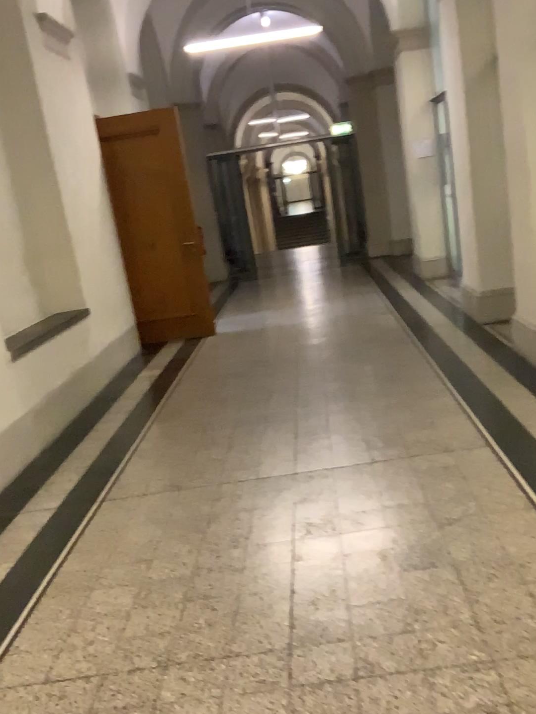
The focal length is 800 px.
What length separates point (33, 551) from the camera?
3623mm

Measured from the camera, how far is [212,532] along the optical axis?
350 cm

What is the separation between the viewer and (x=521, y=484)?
3.49 meters

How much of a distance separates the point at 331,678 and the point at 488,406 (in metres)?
2.69

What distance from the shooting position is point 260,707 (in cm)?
222

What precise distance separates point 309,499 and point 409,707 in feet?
5.34

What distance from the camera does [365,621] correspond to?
2.57 meters

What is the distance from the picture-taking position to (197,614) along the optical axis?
9.19 ft

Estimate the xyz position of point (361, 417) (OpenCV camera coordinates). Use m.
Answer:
(0.57, 0.37, 4.81)

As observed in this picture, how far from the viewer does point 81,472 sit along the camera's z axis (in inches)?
183

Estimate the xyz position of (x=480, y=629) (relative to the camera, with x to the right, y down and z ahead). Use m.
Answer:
(0.66, 0.85, 2.42)

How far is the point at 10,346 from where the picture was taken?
506cm

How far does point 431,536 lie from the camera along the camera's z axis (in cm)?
311

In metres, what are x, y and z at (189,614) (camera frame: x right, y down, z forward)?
(-0.28, 0.92, 2.81)
